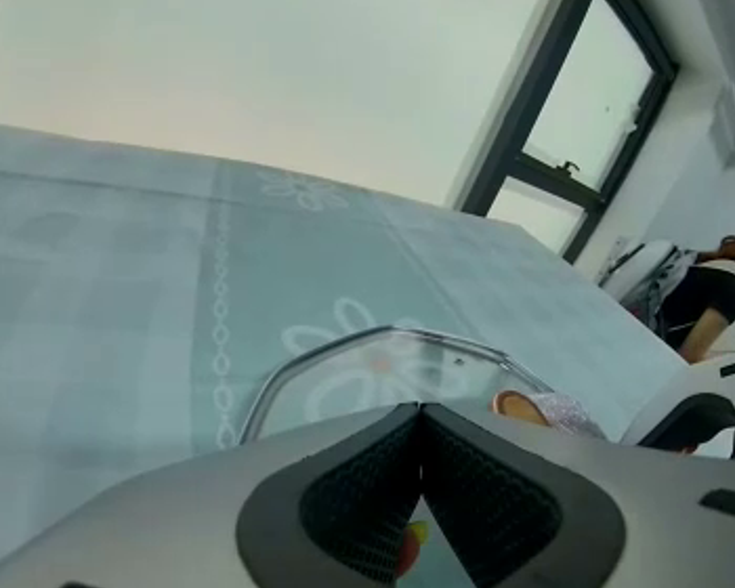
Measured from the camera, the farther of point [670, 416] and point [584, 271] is point [584, 271].
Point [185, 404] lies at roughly 18.4 cm from the camera.
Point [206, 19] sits 55.7 cm from the camera.
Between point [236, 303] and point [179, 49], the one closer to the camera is point [236, 303].
